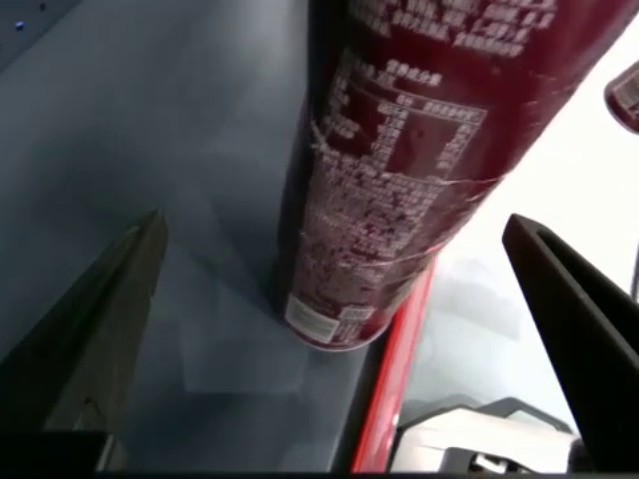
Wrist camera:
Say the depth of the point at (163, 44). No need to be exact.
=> Roughly 33 cm.
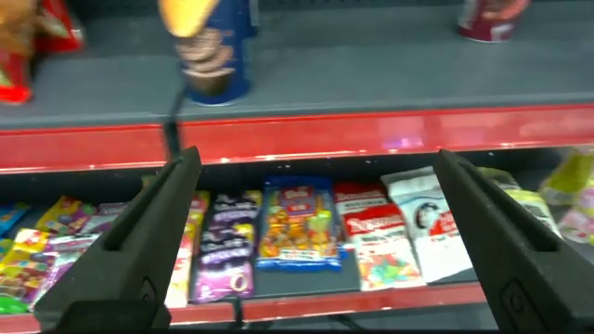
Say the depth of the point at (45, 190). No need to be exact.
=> Roughly 72 cm.
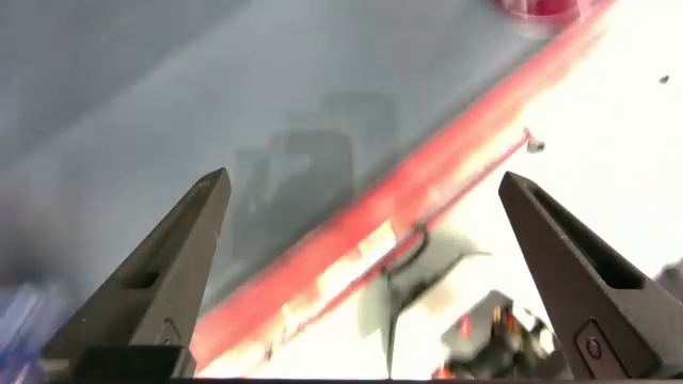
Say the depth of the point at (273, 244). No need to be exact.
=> Roughly 19 cm.
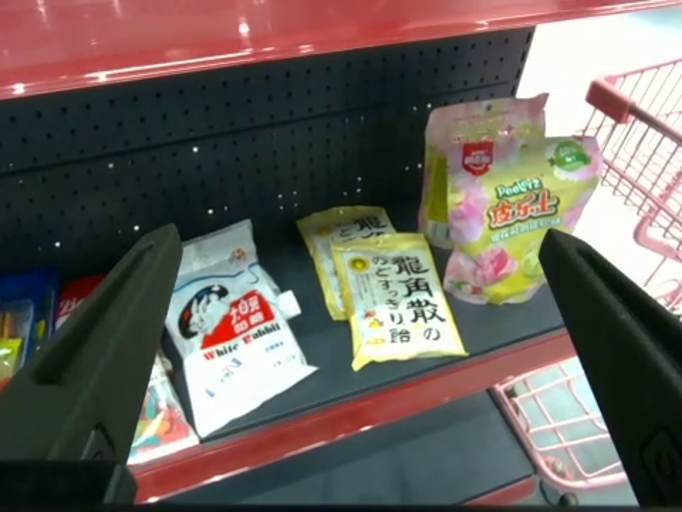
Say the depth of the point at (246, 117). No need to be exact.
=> Roughly 57 cm.
